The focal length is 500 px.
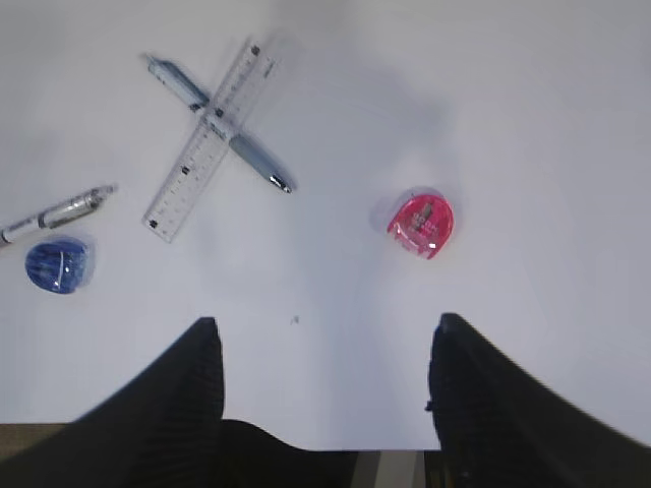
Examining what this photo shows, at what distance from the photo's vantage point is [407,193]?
1.109ft

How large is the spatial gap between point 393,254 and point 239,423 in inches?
6.73

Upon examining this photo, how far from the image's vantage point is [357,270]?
1.141 ft

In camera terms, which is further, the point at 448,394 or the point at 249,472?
the point at 249,472

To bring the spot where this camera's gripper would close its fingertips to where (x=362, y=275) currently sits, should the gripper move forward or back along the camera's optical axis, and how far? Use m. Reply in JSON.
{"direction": "forward", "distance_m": 0.226}

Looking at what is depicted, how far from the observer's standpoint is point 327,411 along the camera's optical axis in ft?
1.178

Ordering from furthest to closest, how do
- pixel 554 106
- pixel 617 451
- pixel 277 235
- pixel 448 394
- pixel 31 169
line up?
1. pixel 31 169
2. pixel 277 235
3. pixel 554 106
4. pixel 448 394
5. pixel 617 451

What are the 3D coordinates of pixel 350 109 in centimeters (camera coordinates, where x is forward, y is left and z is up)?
(34.3, -1.6, 7.9)

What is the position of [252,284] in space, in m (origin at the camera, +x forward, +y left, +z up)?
(0.363, 0.054, -0.043)

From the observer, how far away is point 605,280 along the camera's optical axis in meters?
0.317

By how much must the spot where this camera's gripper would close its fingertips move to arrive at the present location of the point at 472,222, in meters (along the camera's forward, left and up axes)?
(0.210, -0.097, 0.027)

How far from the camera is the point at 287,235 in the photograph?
1.169ft

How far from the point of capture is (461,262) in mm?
334

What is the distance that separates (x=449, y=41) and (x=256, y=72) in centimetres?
12.9

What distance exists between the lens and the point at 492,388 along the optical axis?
0.085 meters

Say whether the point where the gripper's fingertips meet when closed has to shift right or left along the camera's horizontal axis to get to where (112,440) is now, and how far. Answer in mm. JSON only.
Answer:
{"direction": "left", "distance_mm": 29}

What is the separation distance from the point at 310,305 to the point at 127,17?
0.251 metres

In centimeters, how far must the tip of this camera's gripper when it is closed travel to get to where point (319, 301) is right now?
23.5

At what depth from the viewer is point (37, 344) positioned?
0.403m

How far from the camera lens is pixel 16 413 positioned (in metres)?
0.412

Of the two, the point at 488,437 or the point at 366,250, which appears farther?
the point at 366,250

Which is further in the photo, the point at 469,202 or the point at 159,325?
the point at 159,325

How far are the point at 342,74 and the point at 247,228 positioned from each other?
0.127m

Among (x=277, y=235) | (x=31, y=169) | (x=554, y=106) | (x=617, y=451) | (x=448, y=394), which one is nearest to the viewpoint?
(x=617, y=451)

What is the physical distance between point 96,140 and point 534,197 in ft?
1.042

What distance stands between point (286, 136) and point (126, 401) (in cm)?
28.6

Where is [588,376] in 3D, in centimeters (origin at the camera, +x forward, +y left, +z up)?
(32.3, -16.7, -9.8)
